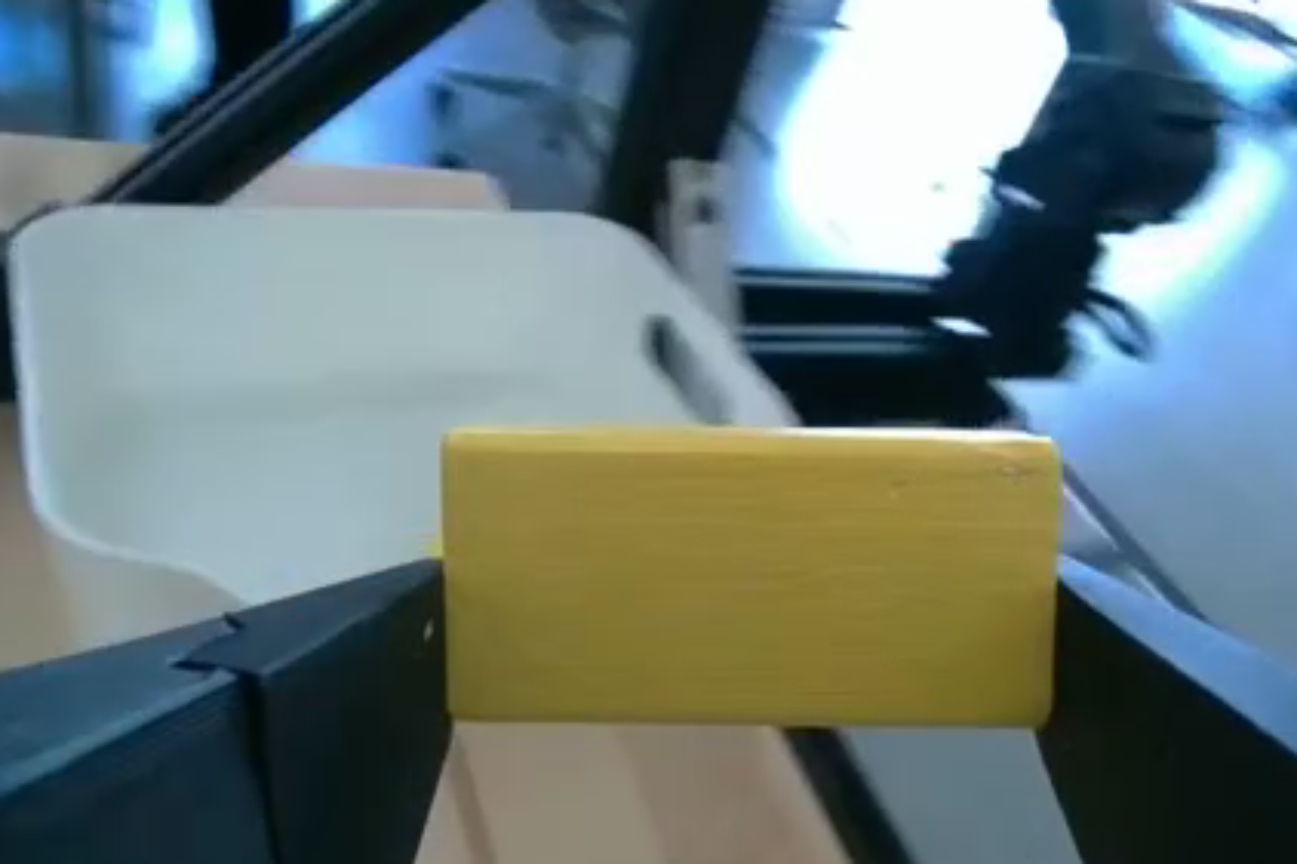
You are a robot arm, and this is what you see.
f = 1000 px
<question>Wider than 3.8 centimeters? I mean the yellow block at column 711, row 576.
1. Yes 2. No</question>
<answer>2.</answer>
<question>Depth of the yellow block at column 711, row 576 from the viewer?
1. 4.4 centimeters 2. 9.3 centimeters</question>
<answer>2.</answer>
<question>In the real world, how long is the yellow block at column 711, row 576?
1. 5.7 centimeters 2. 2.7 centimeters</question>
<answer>1.</answer>
